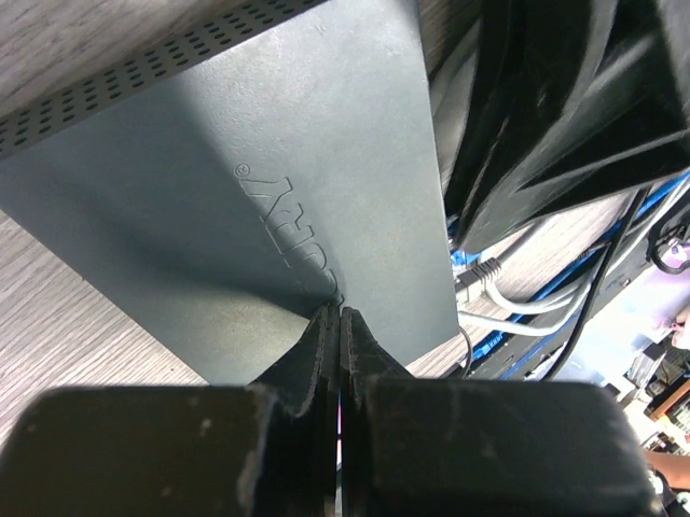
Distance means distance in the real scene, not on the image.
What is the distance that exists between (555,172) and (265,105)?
0.298 ft

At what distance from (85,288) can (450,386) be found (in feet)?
0.42

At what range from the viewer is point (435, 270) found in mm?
158

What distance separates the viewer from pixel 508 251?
265mm

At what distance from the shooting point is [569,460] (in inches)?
1.21

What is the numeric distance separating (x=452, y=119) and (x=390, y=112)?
7.1 cm

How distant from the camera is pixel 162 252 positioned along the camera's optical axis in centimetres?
10.7

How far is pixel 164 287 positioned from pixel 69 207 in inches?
1.26

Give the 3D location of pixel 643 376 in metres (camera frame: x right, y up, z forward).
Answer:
(0.574, -0.224, 0.809)

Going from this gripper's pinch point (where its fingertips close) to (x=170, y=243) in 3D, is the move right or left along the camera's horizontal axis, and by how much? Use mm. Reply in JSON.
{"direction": "left", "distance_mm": 41}

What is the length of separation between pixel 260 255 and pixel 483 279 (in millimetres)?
174

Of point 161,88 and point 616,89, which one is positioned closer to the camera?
point 161,88

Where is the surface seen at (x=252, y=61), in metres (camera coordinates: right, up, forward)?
(-0.019, 0.042, 0.088)

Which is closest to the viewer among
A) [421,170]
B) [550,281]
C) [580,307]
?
[421,170]

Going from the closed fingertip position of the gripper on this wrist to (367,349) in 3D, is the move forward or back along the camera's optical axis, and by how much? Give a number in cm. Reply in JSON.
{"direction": "back", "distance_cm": 5.0}

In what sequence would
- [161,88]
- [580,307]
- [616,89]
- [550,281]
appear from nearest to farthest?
[161,88]
[616,89]
[550,281]
[580,307]

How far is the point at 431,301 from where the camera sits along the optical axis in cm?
17.0

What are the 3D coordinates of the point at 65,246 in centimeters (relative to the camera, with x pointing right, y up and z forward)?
(-6.4, 0.3, 9.6)

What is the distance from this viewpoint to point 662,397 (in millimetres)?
2007

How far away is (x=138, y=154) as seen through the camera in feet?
0.29

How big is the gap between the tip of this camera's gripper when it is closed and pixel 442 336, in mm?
66

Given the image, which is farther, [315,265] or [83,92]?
[315,265]

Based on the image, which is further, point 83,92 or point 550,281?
point 550,281

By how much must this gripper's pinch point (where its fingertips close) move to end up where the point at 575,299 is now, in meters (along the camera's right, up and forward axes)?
(0.197, -0.015, 0.206)

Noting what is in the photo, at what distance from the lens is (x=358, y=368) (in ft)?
0.29

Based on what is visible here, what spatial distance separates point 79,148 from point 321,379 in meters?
0.07

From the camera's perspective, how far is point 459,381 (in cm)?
3.5
